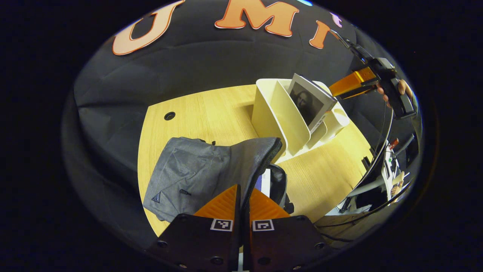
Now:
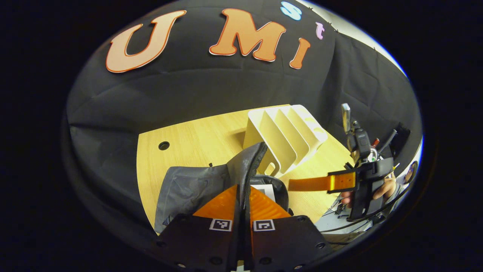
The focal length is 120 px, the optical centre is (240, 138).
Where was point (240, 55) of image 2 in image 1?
[250, 28]
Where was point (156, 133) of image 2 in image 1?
[164, 105]
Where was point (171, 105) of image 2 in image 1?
[179, 77]
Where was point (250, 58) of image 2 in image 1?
[263, 32]
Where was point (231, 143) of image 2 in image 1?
[239, 114]
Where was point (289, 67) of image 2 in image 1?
[310, 45]
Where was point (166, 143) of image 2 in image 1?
[173, 114]
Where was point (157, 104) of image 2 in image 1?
[165, 77]
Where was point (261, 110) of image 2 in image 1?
[273, 80]
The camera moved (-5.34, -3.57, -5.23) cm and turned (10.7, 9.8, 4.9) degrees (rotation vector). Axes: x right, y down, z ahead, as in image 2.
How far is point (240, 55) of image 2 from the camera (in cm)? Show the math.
In image 1: (250, 28)
Lens distortion: too large to triangulate
Depth by eye ≈ 43.5 cm
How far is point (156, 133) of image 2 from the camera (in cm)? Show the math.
In image 1: (164, 105)
Lens distortion: too large to triangulate
Depth by eye ≈ 52.9 cm
